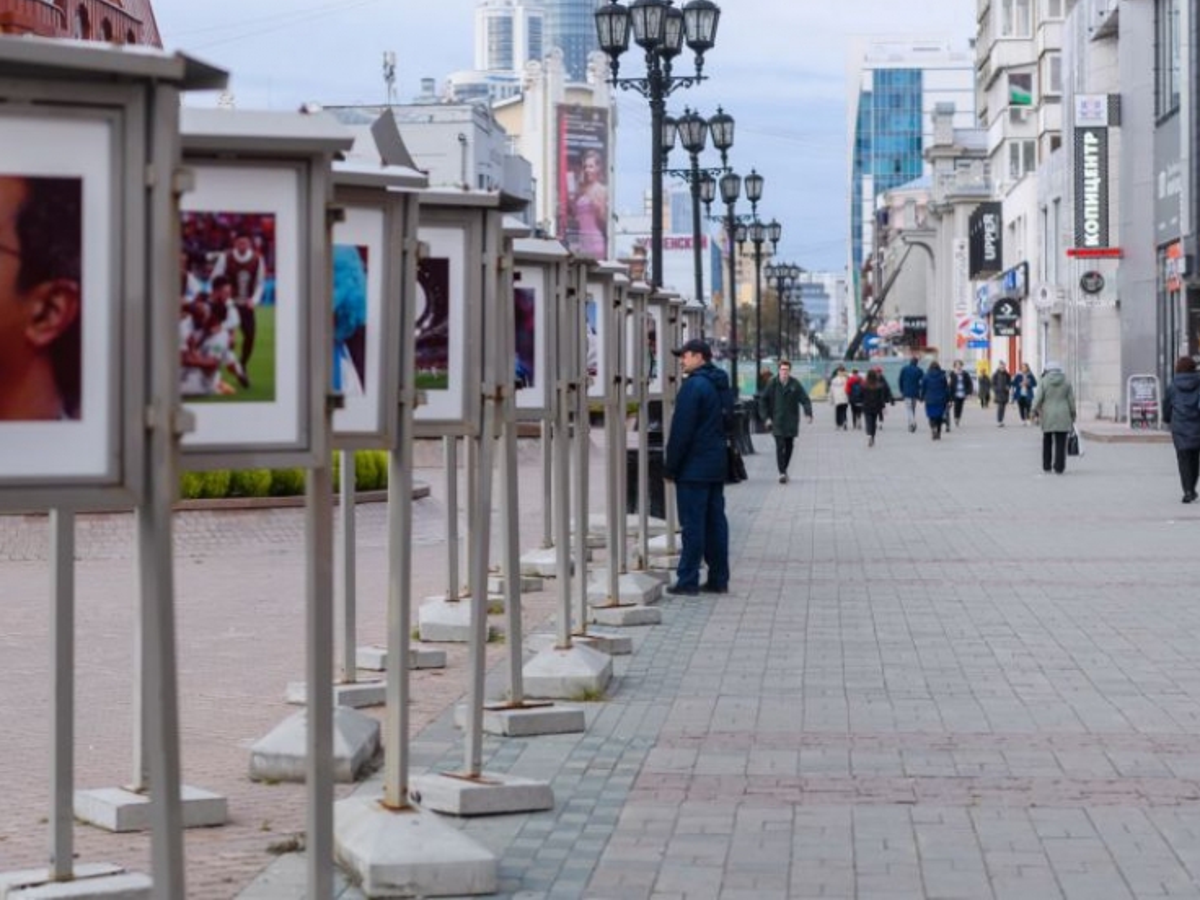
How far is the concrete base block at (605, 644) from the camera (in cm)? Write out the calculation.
Endpoints: (571, 641), (632, 644)
Physical size ≈ 34.9 cm
Size in pixels = sqrt((632 - 571)^2 + (644 - 641)^2) = 61 px
Focal length ≈ 2390 px
Distance = focal length * physical size / size in pixels = 2390 * 34.9 / 61 = 1367.4 cm
